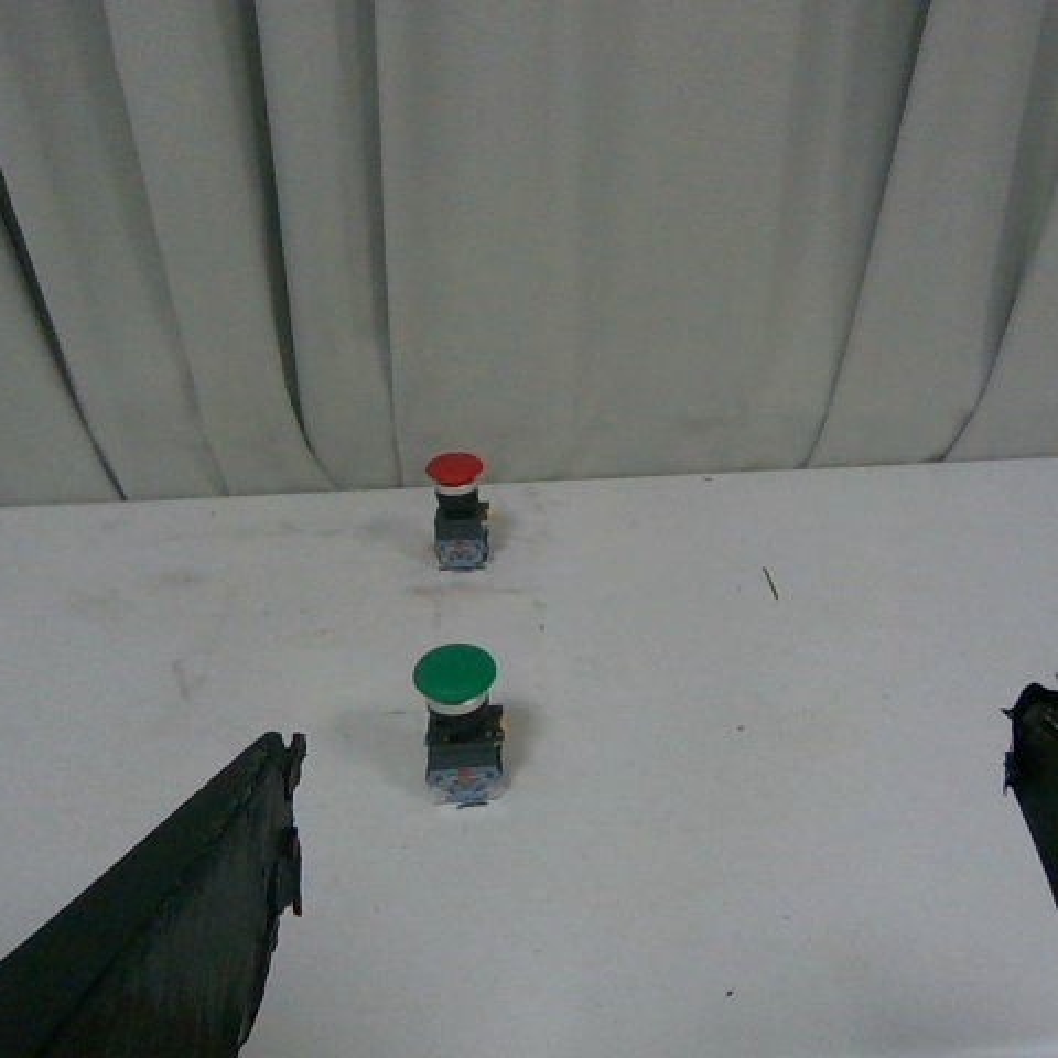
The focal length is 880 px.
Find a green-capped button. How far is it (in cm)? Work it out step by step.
Position in the image: (455, 673)
Opposite edges: (413, 674), (494, 674)
Span in the image = 494 - 413 = 81 px
True span ≈ 3.8 cm
Distance from the camera = focal length * true span / span in the image = 880 * 3.8 / 81 = 41.3 cm
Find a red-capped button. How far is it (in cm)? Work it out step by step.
Position in the image: (455, 468)
Opposite edges: (426, 469), (481, 469)
Span in the image = 481 - 426 = 55 px
True span ≈ 3.7 cm
Distance from the camera = focal length * true span / span in the image = 880 * 3.7 / 55 = 59.2 cm
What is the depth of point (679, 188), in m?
0.584
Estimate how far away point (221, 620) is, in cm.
57.4
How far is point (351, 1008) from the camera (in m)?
0.348
